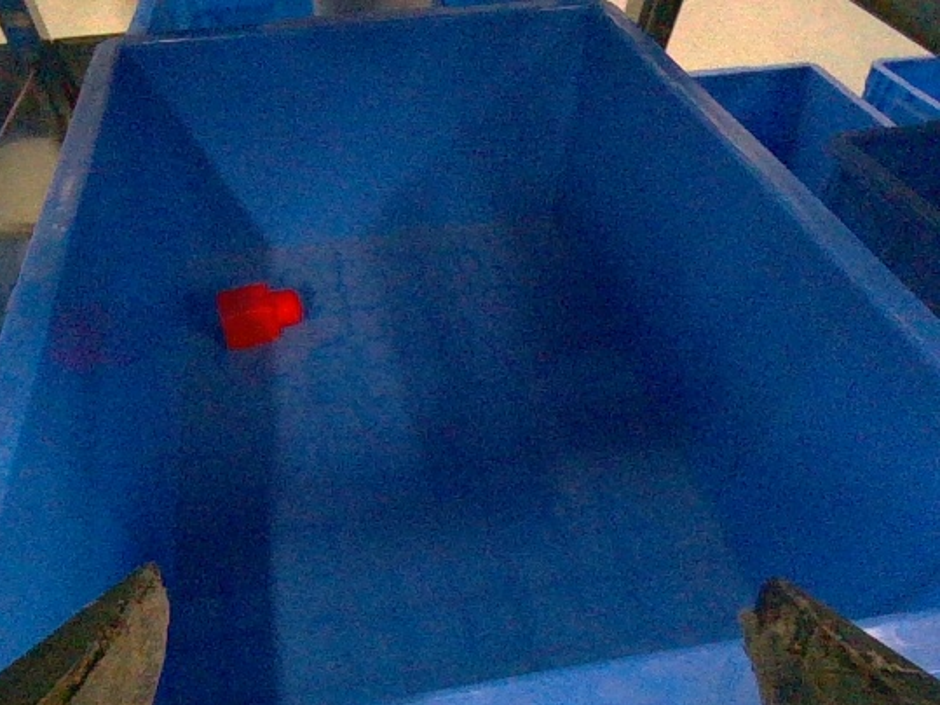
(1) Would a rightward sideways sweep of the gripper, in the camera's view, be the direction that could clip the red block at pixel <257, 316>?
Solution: No
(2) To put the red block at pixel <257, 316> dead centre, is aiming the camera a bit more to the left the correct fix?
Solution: Yes
